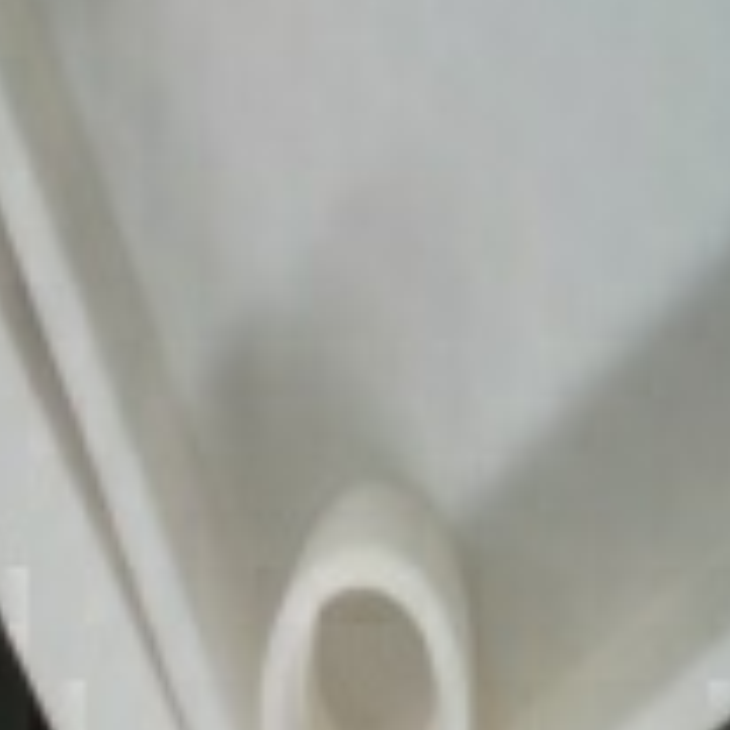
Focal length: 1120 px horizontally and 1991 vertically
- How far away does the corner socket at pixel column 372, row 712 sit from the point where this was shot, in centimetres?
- Approx. 19.4 centimetres
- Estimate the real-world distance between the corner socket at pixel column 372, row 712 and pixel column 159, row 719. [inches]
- Approx. 1.6 inches
